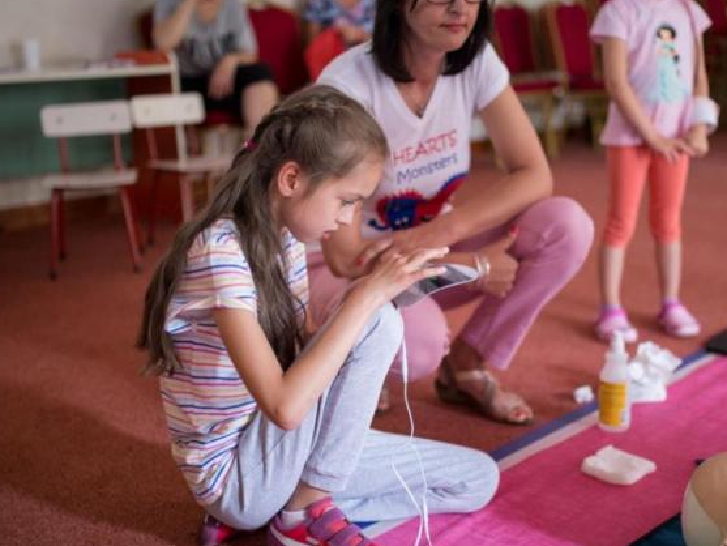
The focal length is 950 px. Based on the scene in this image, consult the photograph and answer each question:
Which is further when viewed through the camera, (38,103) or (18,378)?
(38,103)

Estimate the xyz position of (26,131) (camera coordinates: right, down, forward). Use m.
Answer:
(-1.44, -0.60, 4.18)

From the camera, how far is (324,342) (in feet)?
4.48

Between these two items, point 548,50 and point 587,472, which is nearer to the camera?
point 587,472

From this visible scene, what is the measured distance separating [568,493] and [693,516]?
13.8 inches

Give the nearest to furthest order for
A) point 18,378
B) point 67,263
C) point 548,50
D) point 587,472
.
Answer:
point 587,472 → point 18,378 → point 67,263 → point 548,50

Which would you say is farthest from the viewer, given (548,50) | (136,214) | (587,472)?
(548,50)

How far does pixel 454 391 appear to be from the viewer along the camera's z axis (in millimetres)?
2170

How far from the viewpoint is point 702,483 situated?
4.53 ft

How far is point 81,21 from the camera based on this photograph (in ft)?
14.1

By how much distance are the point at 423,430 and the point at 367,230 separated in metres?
0.45

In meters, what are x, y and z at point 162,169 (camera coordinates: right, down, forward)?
(-0.79, -0.41, 3.82)

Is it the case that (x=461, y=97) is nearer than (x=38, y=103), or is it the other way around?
(x=461, y=97)

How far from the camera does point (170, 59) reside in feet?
13.1

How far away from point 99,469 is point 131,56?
2.59 m

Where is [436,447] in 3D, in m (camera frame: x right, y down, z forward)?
(0.13, 0.31, 1.67)

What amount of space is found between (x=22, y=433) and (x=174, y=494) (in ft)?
1.65

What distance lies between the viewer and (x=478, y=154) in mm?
5678

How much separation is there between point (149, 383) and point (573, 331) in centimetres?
116

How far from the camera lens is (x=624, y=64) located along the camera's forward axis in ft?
8.24

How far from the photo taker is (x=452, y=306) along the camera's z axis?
6.82 ft

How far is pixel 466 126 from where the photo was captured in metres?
2.03

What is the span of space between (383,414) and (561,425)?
41 cm
